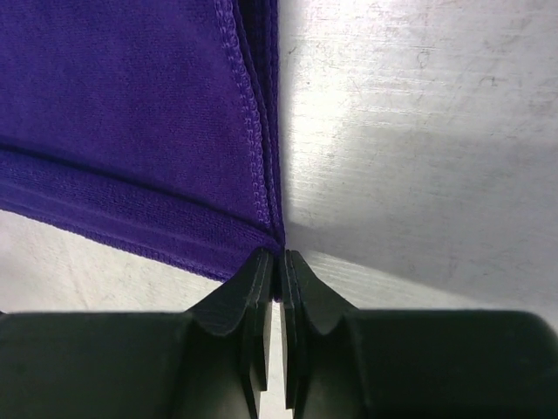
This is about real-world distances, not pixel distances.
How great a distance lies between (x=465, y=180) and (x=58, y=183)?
0.691ft

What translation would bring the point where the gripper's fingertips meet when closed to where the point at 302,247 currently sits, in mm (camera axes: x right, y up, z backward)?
(15, 1, -10)

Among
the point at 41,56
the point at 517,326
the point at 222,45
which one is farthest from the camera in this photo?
the point at 41,56

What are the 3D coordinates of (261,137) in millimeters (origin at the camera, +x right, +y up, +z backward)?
(-6, 27, -130)

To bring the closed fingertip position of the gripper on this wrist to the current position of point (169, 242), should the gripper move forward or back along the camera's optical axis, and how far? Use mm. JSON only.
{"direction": "forward", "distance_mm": 33}

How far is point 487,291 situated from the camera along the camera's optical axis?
130mm

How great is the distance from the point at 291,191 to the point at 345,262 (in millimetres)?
40

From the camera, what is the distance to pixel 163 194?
17.1 centimetres

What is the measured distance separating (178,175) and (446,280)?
0.125 metres

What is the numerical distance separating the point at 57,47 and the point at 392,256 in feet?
0.572

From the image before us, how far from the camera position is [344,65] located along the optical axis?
113 millimetres

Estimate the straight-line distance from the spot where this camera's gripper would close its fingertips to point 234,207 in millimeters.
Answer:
26

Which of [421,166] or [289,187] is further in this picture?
[289,187]

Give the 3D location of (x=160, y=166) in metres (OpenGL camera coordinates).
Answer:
(-0.056, 0.020, -0.163)

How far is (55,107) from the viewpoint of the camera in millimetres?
176

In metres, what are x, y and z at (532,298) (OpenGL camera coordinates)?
(0.094, -0.033, -0.124)

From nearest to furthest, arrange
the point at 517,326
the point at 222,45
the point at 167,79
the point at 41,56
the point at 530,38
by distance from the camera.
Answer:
the point at 517,326 < the point at 530,38 < the point at 222,45 < the point at 167,79 < the point at 41,56

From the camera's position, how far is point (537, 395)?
1.09 inches

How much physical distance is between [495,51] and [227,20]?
0.266 feet

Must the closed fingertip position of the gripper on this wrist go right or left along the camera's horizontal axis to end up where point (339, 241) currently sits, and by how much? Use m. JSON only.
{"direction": "right", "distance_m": 0.030}

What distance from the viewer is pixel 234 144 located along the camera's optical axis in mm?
138

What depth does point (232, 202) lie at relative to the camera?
0.154m

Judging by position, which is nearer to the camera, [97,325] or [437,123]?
[97,325]

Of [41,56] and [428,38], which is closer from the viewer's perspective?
[428,38]

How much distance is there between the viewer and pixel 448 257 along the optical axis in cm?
13.0

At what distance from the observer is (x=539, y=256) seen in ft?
0.381

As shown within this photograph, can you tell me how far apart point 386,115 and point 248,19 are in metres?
0.056
